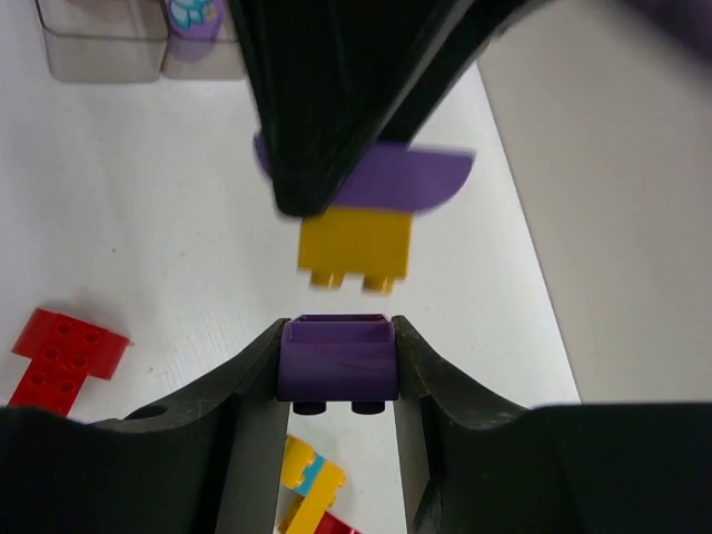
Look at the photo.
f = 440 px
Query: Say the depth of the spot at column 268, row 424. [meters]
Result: 0.103 meters
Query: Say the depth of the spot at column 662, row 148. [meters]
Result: 0.444 meters
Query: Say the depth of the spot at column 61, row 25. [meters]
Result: 0.279 meters
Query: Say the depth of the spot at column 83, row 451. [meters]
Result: 0.041 meters
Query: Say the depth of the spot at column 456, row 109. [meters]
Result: 0.547 meters
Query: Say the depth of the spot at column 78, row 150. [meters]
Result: 0.325 meters
